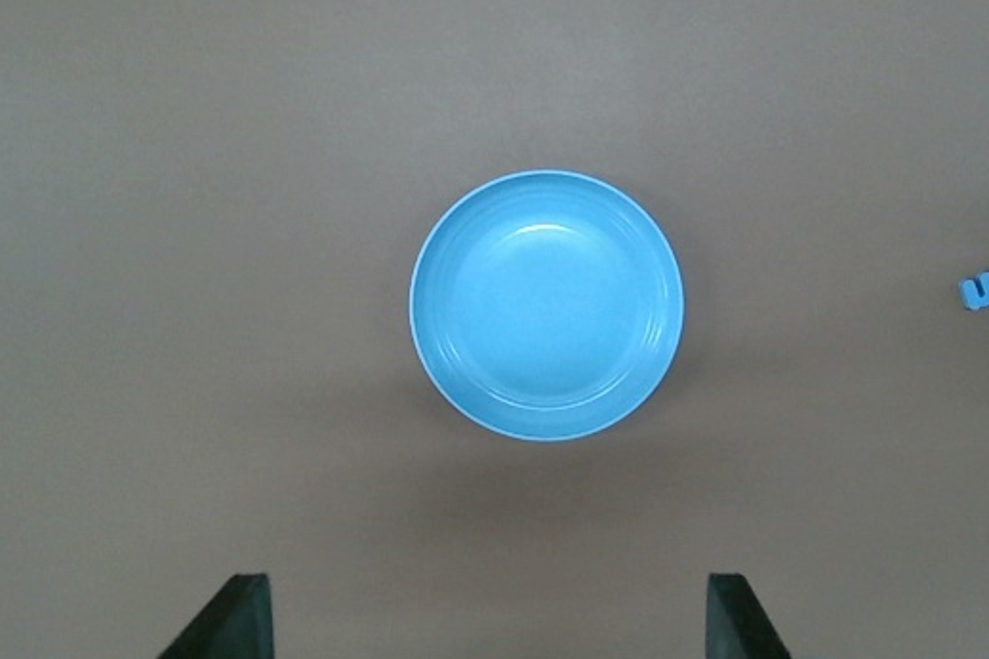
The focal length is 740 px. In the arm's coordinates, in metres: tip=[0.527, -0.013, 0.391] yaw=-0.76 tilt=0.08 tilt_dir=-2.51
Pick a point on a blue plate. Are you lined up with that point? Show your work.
Blue plate: pixel (545, 305)
Going straight down, the gripper lands at: (531, 305)
Offset right in the picture ≈ 0.011 m
Offset up in the picture ≈ 0.000 m
Picture right, in the arm's axes = (cos(yaw), sin(yaw)) = (cos(-0.76), sin(-0.76)) = (0.725, -0.689)
Picture up, in the arm's axes = (-sin(yaw), cos(yaw)) = (0.689, 0.725)
Move = offset right · picture right + offset up · picture up = 0.011 · (0.725, -0.689) + 0.000 · (0.689, 0.725) = (0.008, -0.008) m
New position = tip + move = (0.527, -0.013) + (0.008, -0.008) = (0.535, -0.021) m
Length of the move = √(0.008² + (-0.008)²) = 0.011 m
Lined up (within 0.02 m)? 0.011 < 0.02, so yes
